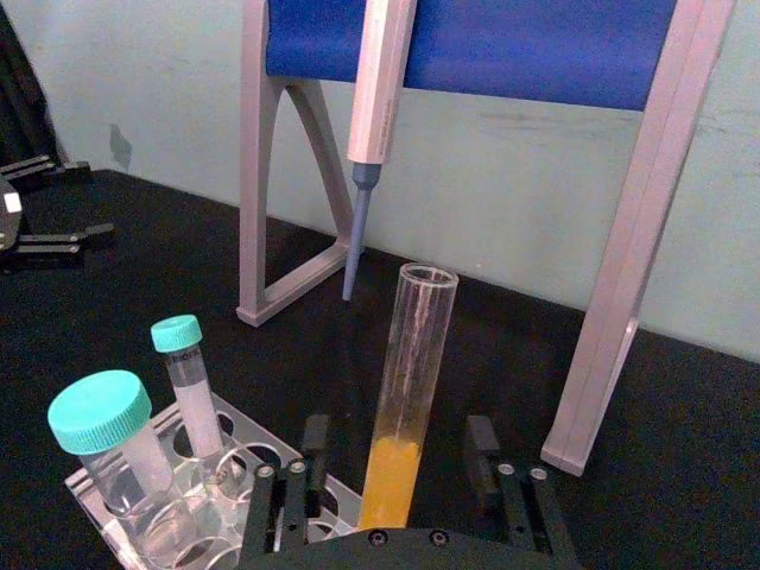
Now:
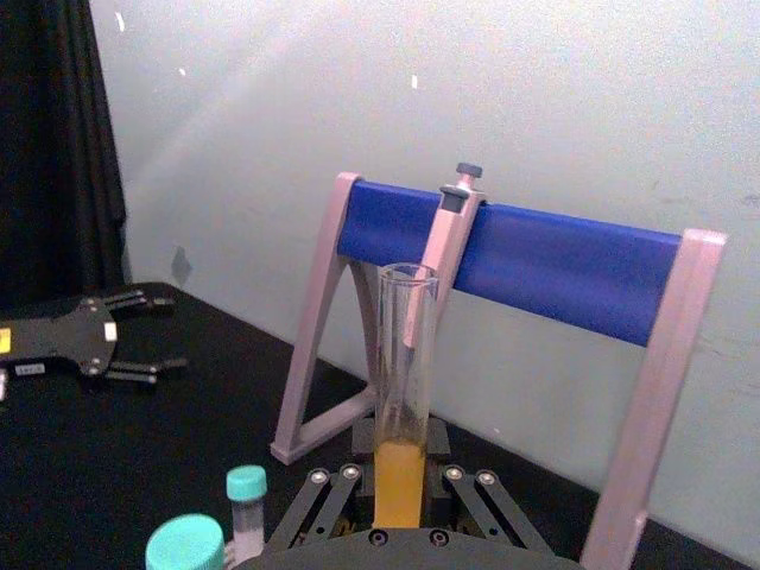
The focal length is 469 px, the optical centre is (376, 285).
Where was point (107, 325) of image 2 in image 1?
[8, 196]
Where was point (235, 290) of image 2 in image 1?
[182, 161]
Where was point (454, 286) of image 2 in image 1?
[405, 85]
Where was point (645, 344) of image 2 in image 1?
[642, 107]
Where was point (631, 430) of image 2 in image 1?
[625, 217]
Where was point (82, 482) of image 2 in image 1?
[37, 371]
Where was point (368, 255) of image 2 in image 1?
[302, 68]
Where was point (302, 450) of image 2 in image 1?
[271, 310]
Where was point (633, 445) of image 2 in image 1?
[627, 235]
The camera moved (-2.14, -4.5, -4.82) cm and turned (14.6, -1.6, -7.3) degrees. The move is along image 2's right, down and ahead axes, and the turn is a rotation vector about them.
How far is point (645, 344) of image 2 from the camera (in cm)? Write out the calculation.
Match in image 1: (642, 107)
Lens distortion: small
With the camera's turn undone = (642, 107) rotated by (-14.6, 1.6, 7.3) degrees = (658, 266)
Shift in y = 266 − 344 = -78 px
Pixels from centre = 266 − 285 = -19 px
Depth = (focal length × move down − pixels from centre × move ahead) ÷ shift = (469 × (-4.5) − (-19) × (-4.82)) ÷ (-78) = (-2110.5 − 91.58) ÷ (-78) = -2202.08 ÷ (-78) = 28.2 cm
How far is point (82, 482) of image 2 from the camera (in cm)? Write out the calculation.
Match in image 1: (37, 371)
Lens distortion: small
With the camera's turn undone = (37, 371) rotated by (-14.6, 1.6, 7.3) degrees = (17, 453)
Shift in x = 17 − 82 = -65 px
Pixels from centre = 17 − 376 = -359 px
Depth = (focal length × move right − pixels from centre × move ahead) ÷ shift = (469 × (-2.14) − (-359) × (-4.82)) ÷ (-65) = (-1003.66 − 1730.38) ÷ (-65) = -2734.04 ÷ (-65) = 42.1 cm
